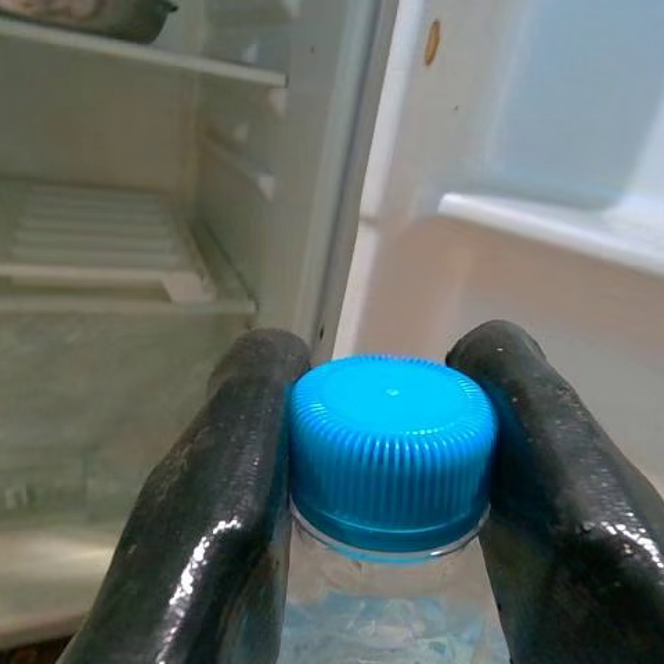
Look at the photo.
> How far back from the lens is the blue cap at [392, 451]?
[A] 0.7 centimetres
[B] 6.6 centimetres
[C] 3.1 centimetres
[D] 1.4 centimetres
B
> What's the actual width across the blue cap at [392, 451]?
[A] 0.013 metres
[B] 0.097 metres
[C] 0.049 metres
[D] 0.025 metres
D
